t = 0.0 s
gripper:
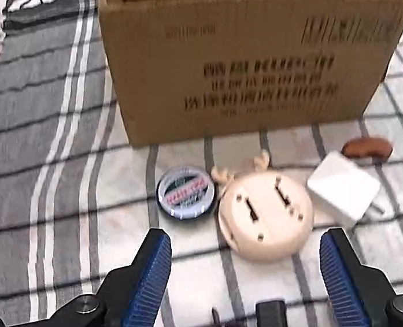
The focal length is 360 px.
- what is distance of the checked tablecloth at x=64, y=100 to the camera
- ~0.360m
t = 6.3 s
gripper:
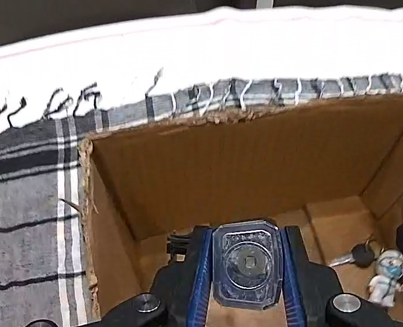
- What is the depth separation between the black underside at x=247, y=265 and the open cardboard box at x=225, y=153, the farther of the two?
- ~0.119m
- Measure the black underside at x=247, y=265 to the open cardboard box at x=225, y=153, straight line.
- ~0.125m
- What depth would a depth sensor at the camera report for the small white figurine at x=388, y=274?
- ~0.264m
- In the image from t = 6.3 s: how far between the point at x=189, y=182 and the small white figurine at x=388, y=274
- ~0.187m
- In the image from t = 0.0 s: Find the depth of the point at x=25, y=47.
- ~0.418m
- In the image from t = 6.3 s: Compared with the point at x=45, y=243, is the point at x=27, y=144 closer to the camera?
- No
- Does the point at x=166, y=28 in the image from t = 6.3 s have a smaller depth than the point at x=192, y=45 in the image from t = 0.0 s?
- No
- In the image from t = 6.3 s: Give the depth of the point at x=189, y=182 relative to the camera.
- ~0.245m
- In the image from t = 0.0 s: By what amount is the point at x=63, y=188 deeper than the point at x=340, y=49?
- ~0.057m
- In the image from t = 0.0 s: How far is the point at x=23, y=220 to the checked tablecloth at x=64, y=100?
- ~0.139m
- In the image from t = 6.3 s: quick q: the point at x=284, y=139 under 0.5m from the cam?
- Yes
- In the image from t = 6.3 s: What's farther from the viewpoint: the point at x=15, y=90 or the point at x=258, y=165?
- The point at x=15, y=90
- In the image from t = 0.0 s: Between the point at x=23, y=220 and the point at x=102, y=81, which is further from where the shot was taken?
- The point at x=102, y=81
